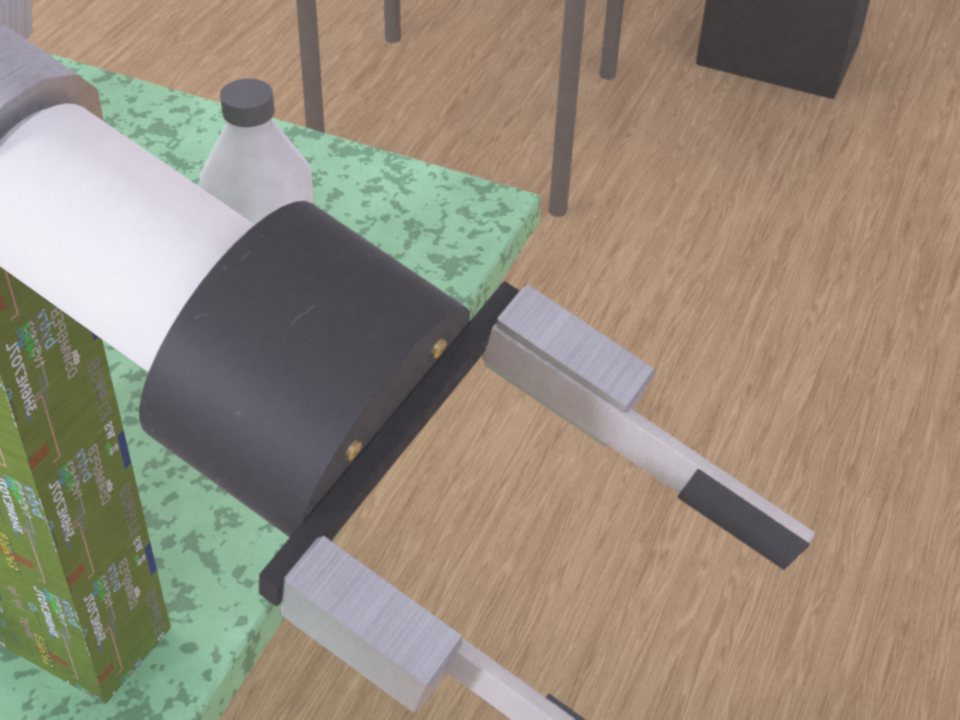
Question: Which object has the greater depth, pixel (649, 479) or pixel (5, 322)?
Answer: Pixel (649, 479).

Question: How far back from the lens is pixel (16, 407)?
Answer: Approx. 55.9 cm.

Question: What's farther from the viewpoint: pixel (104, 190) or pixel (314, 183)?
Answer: Pixel (314, 183).

